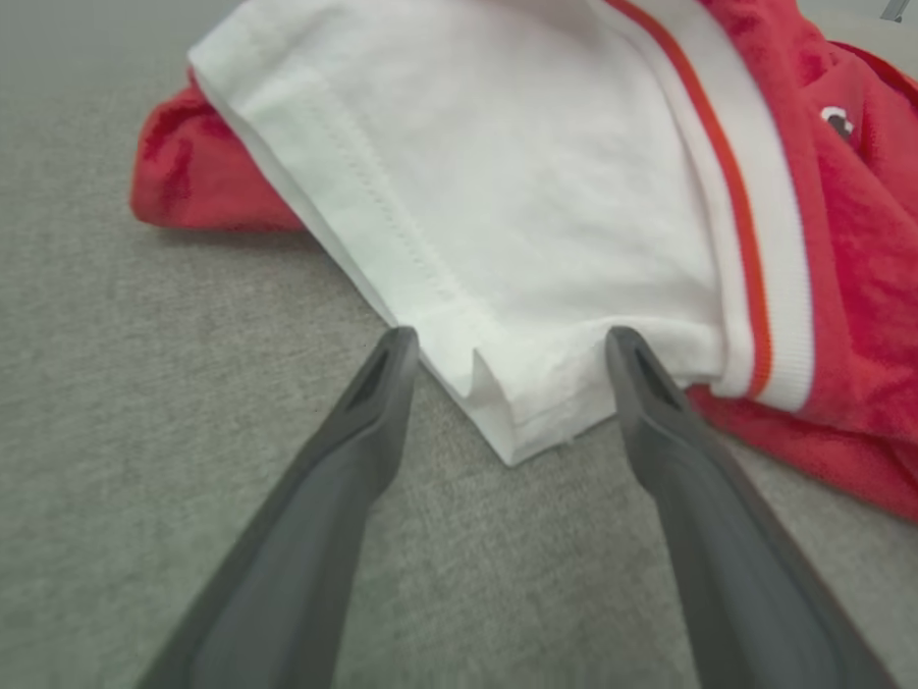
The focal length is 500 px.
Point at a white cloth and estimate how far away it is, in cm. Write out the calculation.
Location: (449, 114)
Edges: (367, 298), (652, 63)
Span in the image = sqrt((652 - 367)^2 + (298 - 63)^2) = 369 px
Physical span ≈ 9.1 cm
Distance from the camera = focal length * physical span / span in the image = 500 * 9.1 / 369 = 12.3 cm
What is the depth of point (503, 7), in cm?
12.7
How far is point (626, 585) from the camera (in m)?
0.091
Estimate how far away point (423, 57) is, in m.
0.118
